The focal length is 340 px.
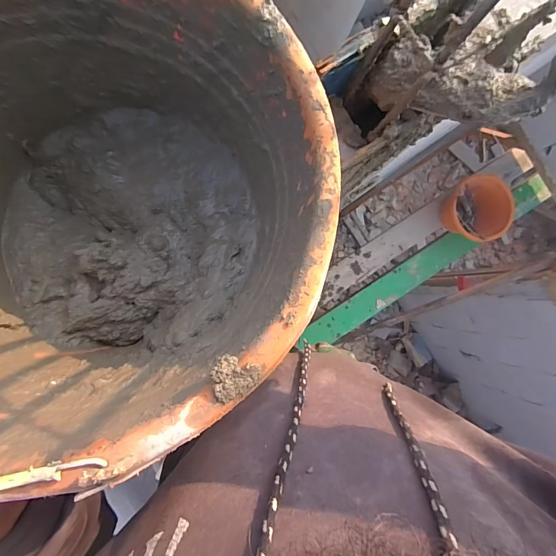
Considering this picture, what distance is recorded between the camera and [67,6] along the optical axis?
0.644 feet

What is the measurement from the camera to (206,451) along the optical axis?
293mm

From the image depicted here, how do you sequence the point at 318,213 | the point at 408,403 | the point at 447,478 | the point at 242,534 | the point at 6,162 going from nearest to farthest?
the point at 318,213 < the point at 242,534 < the point at 447,478 < the point at 6,162 < the point at 408,403

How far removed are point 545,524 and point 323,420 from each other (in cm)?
14.9

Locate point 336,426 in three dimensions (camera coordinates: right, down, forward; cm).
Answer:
(4.8, 12.3, 28.8)

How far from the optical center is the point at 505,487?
23.0 cm

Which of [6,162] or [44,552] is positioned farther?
[6,162]

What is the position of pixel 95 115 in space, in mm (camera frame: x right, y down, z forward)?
(-155, -137, 286)

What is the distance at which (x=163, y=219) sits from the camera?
0.285m

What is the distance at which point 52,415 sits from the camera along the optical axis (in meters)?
0.189

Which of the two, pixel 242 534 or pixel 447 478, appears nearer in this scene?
pixel 242 534

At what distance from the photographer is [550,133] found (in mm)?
1417

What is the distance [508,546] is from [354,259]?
4.414 ft

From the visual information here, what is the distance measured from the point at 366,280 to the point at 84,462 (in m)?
1.443

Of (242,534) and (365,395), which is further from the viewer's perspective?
(365,395)

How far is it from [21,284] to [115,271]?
0.286 ft

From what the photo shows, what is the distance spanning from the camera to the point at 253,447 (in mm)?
276

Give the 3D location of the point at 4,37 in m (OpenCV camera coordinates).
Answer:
(-0.167, -0.147, 0.205)

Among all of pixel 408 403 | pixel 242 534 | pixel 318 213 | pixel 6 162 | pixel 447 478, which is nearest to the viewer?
pixel 318 213

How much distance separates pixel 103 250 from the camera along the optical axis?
26.9cm

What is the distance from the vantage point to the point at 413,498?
0.209 m

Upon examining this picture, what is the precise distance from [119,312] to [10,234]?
0.123m

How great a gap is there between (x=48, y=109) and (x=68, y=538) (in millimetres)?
328
